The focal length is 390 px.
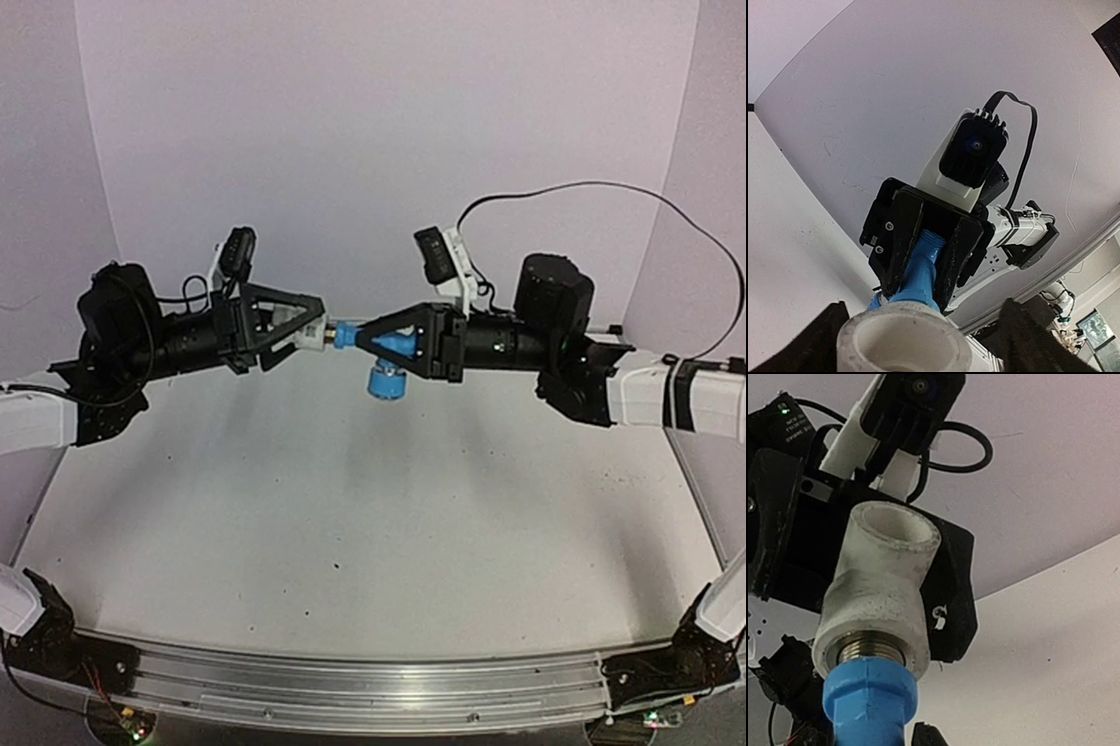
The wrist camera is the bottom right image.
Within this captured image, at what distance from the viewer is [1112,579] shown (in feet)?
2.044

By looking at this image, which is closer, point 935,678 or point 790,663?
point 790,663

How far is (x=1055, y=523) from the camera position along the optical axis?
2.317 feet

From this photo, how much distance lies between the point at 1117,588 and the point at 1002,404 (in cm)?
35.3

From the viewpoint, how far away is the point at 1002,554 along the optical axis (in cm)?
71.9

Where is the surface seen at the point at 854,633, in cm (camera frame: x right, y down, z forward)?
(-2.3, 2.1, 10.9)

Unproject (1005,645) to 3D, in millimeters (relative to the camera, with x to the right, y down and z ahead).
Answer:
(115, 133, 598)

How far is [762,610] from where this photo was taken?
1.643 feet

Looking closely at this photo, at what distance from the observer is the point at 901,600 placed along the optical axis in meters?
0.119

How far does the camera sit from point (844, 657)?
106 millimetres

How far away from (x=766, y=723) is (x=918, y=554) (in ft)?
2.052

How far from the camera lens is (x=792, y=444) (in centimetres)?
24.3

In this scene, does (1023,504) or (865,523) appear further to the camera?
(1023,504)

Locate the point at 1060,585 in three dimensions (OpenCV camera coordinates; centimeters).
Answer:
(22.4, 4.5, 66.9)

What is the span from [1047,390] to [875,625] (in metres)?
0.618

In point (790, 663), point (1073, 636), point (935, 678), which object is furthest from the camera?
point (935, 678)

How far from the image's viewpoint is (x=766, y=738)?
570 millimetres

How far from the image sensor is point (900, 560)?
0.414 feet

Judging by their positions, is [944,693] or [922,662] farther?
[944,693]

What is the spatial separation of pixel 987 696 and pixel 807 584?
0.408 meters

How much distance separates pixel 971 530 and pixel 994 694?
292mm

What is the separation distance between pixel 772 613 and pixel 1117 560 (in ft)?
1.907

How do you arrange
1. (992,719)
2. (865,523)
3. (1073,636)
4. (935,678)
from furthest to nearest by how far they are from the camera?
(935,678)
(1073,636)
(992,719)
(865,523)
